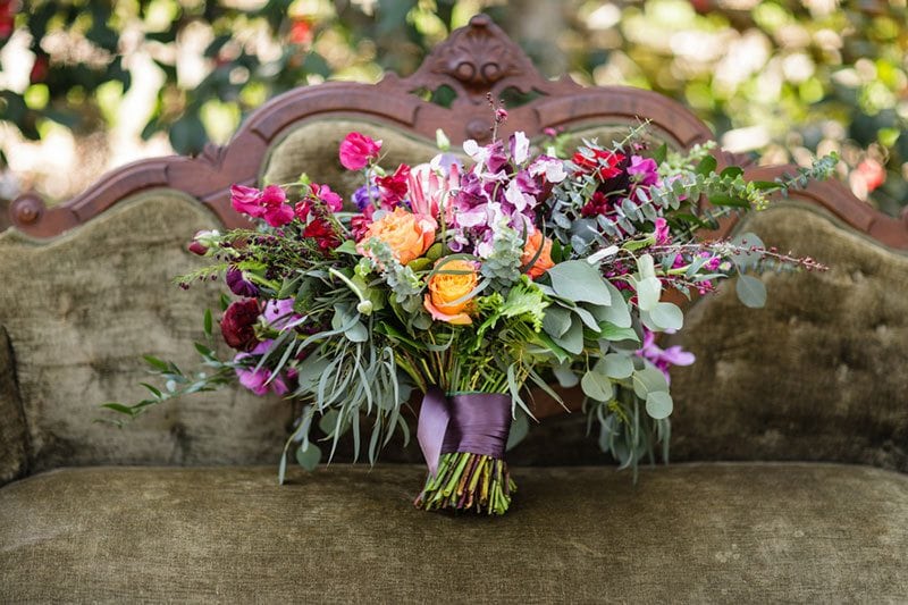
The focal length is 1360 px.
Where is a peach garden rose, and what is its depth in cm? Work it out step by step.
Position in the image: (404, 234)
Edge pixels: (367, 229), (434, 237)
Size in pixels = sqrt((434 - 367)**2 + (237 - 229)**2) = 67 px
Real size ~ 6.1 cm
Distance = focal length * real size / size in pixels = 1360 * 6.1 / 67 = 123.8 cm
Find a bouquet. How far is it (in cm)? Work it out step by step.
Position in the image: (474, 295)
Edge pixels: (111, 403), (815, 261)
Size in pixels = sqrt((815 - 111)**2 + (403 - 261)**2) = 718 px
Real size ~ 68.5 cm
Distance = focal length * real size / size in pixels = 1360 * 68.5 / 718 = 129.7 cm
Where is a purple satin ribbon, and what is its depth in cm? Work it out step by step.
Position in the image: (463, 425)
Edge pixels: (417, 431), (510, 418)
Size in pixels = sqrt((510 - 417)**2 + (431 - 418)**2) = 94 px
Real size ~ 9.0 cm
Distance = focal length * real size / size in pixels = 1360 * 9.0 / 94 = 130.2 cm
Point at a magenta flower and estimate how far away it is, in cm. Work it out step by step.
Position in the image: (260, 374)
Edge pixels: (244, 353), (276, 394)
Size in pixels = sqrt((276 - 244)**2 + (394 - 353)**2) = 52 px
Real size ~ 5.4 cm
Distance = focal length * real size / size in pixels = 1360 * 5.4 / 52 = 141.2 cm
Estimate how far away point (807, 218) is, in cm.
167.5
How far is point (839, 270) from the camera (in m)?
1.676
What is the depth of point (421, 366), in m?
1.338
